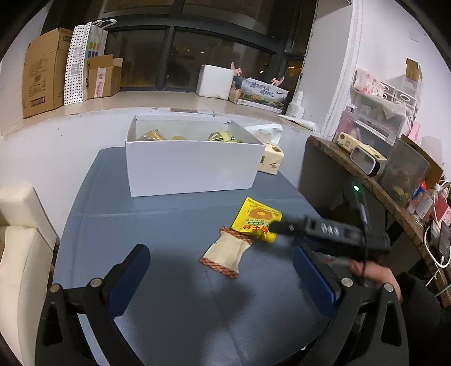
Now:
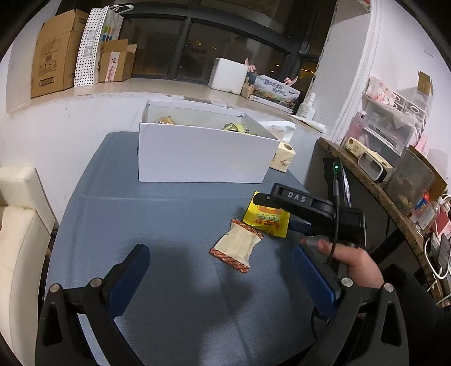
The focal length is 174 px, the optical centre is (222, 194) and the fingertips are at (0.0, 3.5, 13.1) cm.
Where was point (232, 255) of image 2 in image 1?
[221, 263]
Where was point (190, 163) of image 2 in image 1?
[178, 175]
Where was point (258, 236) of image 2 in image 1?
[247, 242]
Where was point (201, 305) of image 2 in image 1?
[194, 311]
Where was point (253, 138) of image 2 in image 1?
[238, 146]
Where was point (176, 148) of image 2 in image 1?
[162, 162]
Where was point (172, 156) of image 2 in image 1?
[159, 170]
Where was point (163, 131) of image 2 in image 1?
[148, 147]
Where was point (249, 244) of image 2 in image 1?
[238, 251]
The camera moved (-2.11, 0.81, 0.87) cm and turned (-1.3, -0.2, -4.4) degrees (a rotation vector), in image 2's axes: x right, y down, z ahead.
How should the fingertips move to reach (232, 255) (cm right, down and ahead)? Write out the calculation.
In image 1: (221, 263)
Lens distortion: too large to triangulate
Estimated depth ≈ 23.5 cm
Right of the camera ≈ 1.5 cm
Down from the camera ≈ 8.6 cm
From the fingertips = (right, down, depth) - fingertips = (1.5, 8.6, 23.5) - (0.0, 3.5, 13.1) = (1.5, 5.1, 10.4) cm
Between the fingers? no
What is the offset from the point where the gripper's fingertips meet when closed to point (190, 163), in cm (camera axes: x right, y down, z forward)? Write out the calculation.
In image 1: (178, 175)
Lens distortion: small
Without the rotation = (178, 175) rotated by (1.3, 0.2, 4.4) degrees = (180, 168)
Shift in x = 180 - 190 = -10 px
Pixels from centre = 180 - 222 = -42 px
Depth = (focal length · move right - pixels from centre · move ahead) / shift = (174 · (-2.11) - (-42) · 0.87) / (-10) = (-367.14 - (-36.54)) / (-10) = -330.6 / (-10) = 33.1 cm
Right of the camera ≈ -6.2 cm
Down from the camera ≈ -6.1 cm
From the fingertips = (right, down, depth) - fingertips = (-6.2, -6.1, 33.1) - (0.0, 3.5, 13.1) = (-6.2, -9.6, 20.0) cm
Between the fingers? no
